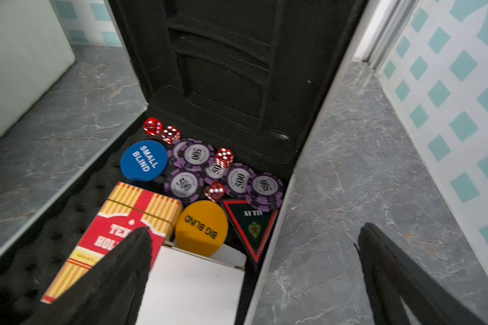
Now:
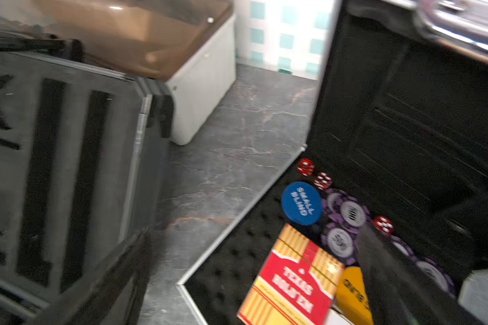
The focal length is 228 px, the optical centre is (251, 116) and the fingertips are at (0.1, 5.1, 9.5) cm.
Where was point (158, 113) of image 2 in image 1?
out of view
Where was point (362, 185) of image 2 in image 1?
[203, 125]
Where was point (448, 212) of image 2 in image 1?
[265, 121]
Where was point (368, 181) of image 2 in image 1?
[206, 119]
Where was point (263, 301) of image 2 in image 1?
[79, 270]
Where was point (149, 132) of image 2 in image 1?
out of view
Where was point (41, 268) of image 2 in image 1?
out of view
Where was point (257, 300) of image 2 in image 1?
[71, 272]
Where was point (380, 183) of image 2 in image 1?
[217, 118]
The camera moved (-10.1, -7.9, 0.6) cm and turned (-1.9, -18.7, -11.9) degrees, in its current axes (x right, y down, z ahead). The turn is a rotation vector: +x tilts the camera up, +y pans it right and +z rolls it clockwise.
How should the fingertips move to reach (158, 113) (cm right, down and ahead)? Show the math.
Match in image 1: out of view, so can't triangulate
Depth ≈ 19.3 cm
Right of the camera = (x − centre x) × depth ÷ focal length = (158 − 251) × 19.3 ÷ 228 = -7.9 cm
Down from the camera = (y − centre y) × depth ÷ focal length = (113 − 116) × 19.3 ÷ 228 = -0.3 cm
Offset = (right, down, depth) − fingertips = (-7.9, -0.3, 19.3) − (0.1, 5.1, 9.5) = (-8.0, -5.4, 9.8) cm
Between the fingers? no
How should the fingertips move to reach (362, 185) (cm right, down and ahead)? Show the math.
Match in image 1: (203, 125)
Lens distortion: small
Corrected for the turn = (203, 125) rotated by (1.9, 18.7, 11.9) degrees = (278, 115)
Parallax in x = 278 − 362 = -84 px
Pixels from centre = 278 − 251 = 27 px
Depth = (focal length × move right − pixels from centre × move ahead) ÷ parallax = (228 × (-10.1) − 27 × 0.6) ÷ (-84) = (-2302.8 − 16.2) ÷ (-84) = -2319 ÷ (-84) = 27.6 cm
Right of the camera ≈ 13.5 cm
Down from the camera ≈ 7.8 cm
Offset = (right, down, depth) − fingertips = (13.5, 7.8, 27.6) − (0.1, 5.1, 9.5) = (13.4, 2.7, 18.1) cm
Between the fingers? no
